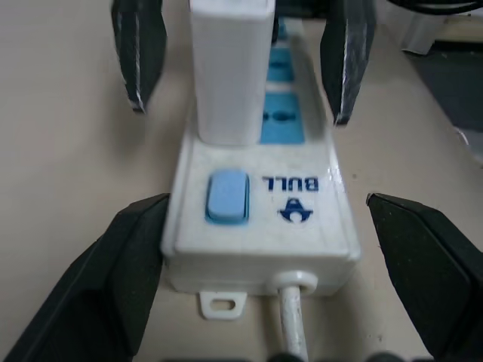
the blue switch width: 12 mm
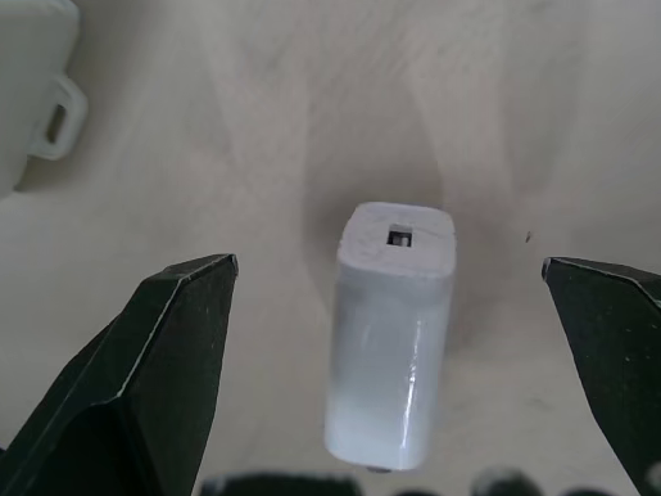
the white charger width: 20 mm
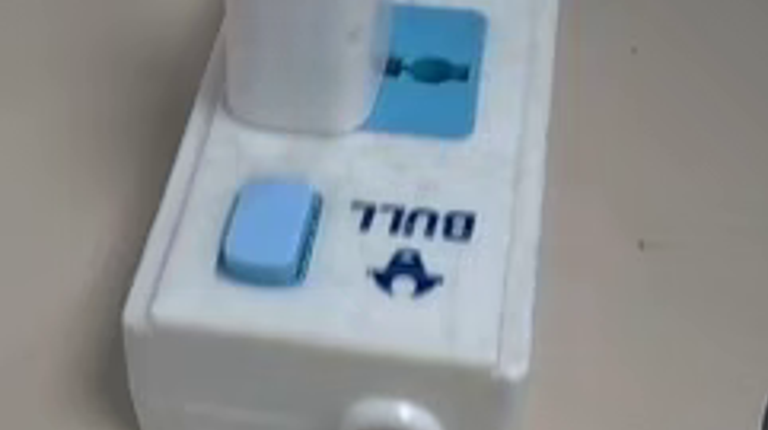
the switch width: 13 mm
